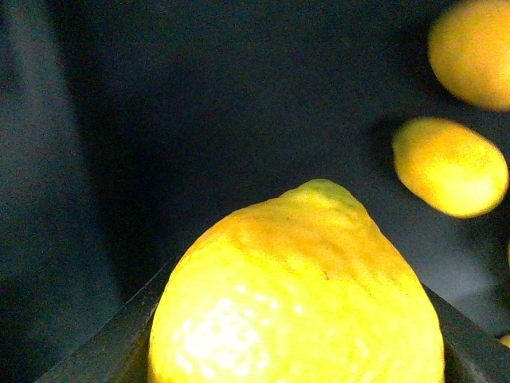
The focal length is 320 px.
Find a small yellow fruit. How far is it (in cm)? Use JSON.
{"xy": [447, 163], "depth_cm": 20.7}
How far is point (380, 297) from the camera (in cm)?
5.9
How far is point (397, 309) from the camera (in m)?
0.060
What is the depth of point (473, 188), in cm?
20.2
